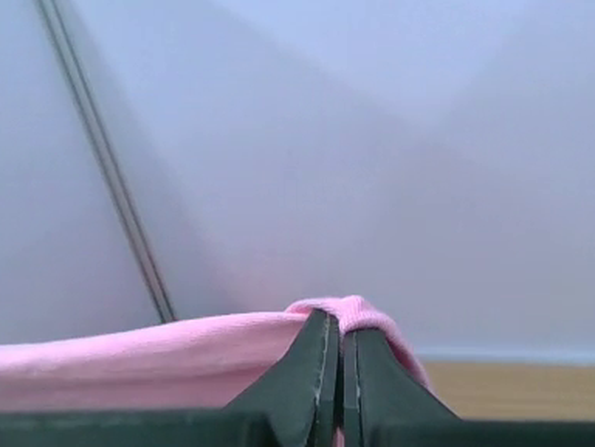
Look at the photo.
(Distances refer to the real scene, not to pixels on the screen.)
What's the straight distance from the spot at (459, 221) over to the spot at (538, 126)?
Approximately 19.2 cm.
Is the camera more than 40 cm away from the spot at (538, 126)?
yes
The spot at (479, 47) and the spot at (214, 115): distance?
I get 46.6 cm.
At what distance from the camera does the spot at (47, 162) appear?
I'd estimate 111.4 cm.
Estimate the distance between the camera and the spot at (355, 405).
8.5 cm or so.
The spot at (479, 47) is it farther from camera than the spot at (208, 287)?
no
how far is the spot at (355, 405) from the spot at (47, 162) in real life
About 113.0 cm apart.
